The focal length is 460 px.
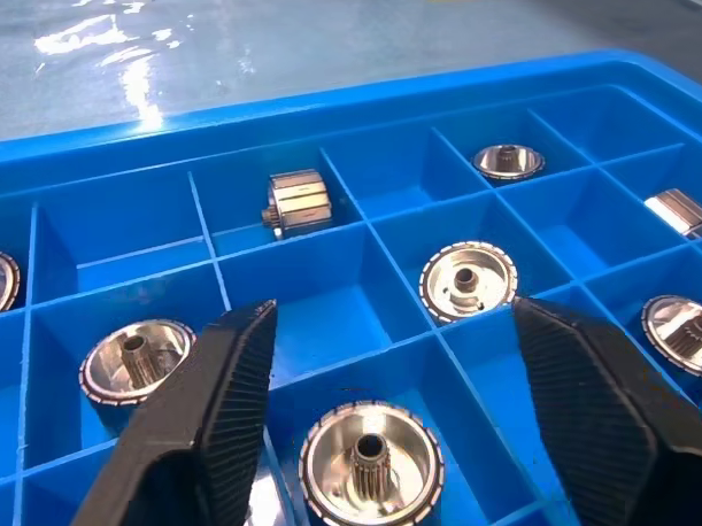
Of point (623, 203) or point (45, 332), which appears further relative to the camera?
point (623, 203)

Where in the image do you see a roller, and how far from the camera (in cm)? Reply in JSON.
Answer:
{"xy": [371, 466], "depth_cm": 11.4}

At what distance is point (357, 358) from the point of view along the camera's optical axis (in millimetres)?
134

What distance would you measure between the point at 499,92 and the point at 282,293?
13.2 centimetres

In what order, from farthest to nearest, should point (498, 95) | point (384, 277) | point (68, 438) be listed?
point (498, 95) → point (384, 277) → point (68, 438)

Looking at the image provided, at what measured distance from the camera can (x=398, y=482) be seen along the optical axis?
0.387ft

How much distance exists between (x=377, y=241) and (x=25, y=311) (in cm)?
11.2

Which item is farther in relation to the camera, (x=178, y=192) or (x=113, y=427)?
(x=178, y=192)

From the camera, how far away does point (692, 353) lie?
5.88 inches

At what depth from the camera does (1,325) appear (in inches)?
5.29

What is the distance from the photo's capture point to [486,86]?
0.20 meters

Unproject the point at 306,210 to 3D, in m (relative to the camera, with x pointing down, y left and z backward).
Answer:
(-0.020, 0.017, -0.174)

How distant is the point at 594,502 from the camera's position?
71 mm

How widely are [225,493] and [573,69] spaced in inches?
8.90

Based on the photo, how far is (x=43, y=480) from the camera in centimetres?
10.4

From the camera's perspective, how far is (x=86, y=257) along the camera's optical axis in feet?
0.58

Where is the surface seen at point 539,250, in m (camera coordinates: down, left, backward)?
(-0.005, -0.069, -0.170)

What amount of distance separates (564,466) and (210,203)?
152 mm
